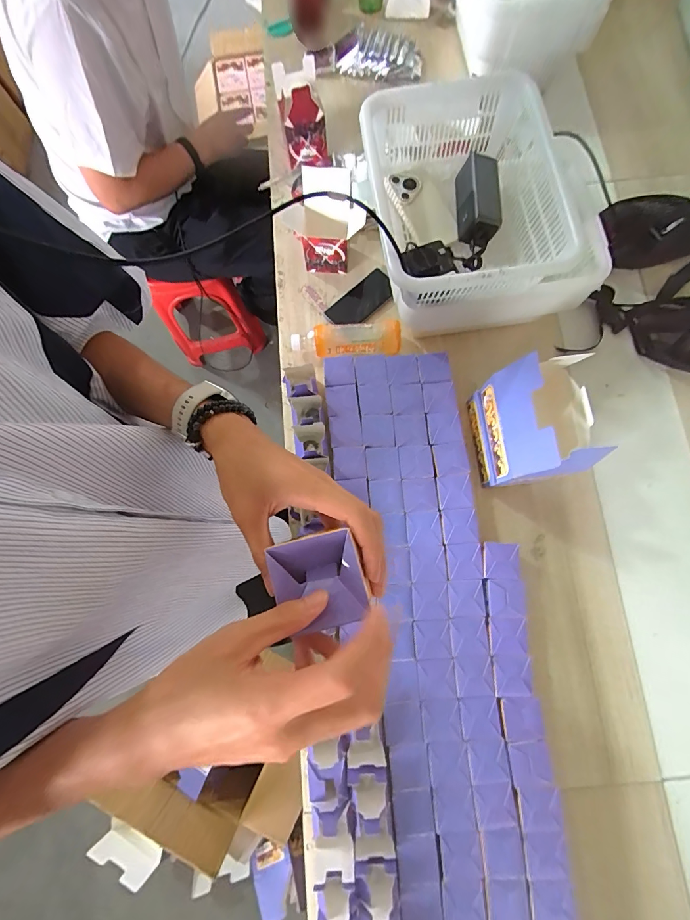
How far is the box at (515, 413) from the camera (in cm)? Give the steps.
Edge pixels: (501, 370), (585, 471)
Actual size ~ 22.5 cm
Size in the image = sqrt((585 - 501)**2 + (471 - 370)**2) = 131 px
Focal length ~ 370 px
Depth = focal length * actual size / size in the image = 370 * 22.5 / 131 = 63.5 cm
